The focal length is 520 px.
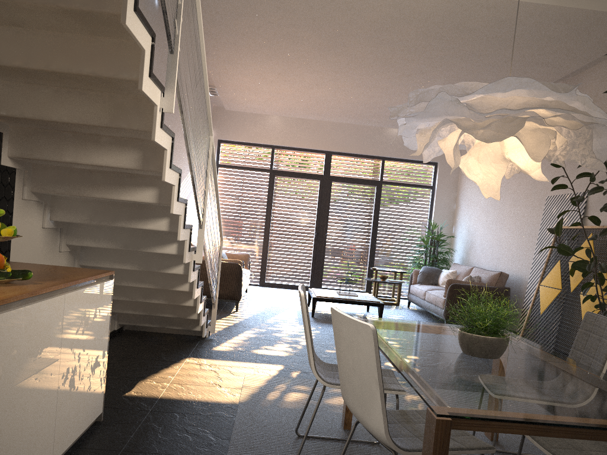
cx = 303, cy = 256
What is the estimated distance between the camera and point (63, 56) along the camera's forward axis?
7.52 feet

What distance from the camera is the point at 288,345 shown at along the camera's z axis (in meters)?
5.59

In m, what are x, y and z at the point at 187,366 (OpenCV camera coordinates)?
(-0.98, 0.92, 4.40)

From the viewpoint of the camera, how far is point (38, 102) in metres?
2.58

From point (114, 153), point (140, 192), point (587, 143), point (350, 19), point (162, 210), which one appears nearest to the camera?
point (587, 143)

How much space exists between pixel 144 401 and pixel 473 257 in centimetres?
747

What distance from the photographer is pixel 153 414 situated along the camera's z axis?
10.7 ft

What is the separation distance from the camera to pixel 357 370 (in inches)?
78.7

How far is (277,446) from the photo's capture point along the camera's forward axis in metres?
2.94

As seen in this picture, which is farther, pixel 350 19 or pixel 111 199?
pixel 350 19

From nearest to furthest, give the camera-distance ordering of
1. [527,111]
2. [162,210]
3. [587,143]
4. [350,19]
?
1. [527,111]
2. [587,143]
3. [162,210]
4. [350,19]

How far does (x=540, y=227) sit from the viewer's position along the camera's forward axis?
716 centimetres

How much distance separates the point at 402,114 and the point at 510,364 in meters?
1.21

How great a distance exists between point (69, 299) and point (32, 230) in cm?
115

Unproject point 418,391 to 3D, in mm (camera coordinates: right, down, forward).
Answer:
(392, 462, 1795)

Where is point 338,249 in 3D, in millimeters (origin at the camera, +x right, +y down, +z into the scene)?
(725, -151, 10967)

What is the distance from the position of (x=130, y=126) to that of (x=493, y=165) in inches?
68.3

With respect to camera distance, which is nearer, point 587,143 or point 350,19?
point 587,143

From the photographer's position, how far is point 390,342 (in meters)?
2.61

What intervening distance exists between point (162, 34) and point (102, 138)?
3.69 m

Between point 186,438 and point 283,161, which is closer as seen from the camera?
point 186,438

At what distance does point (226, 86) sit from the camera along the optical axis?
843cm

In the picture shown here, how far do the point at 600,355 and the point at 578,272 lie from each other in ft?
11.7
